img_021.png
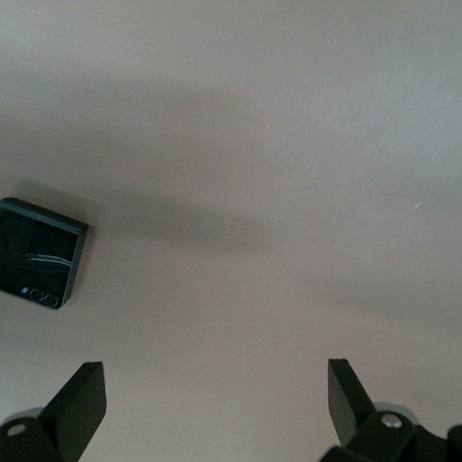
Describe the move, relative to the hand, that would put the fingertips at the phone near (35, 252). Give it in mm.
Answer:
left 160, then up 22, then forward 158
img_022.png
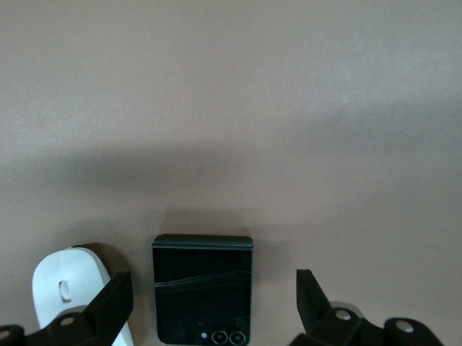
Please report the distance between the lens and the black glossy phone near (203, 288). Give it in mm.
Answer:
201
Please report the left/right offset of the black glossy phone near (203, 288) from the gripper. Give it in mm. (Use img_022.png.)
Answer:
left 10
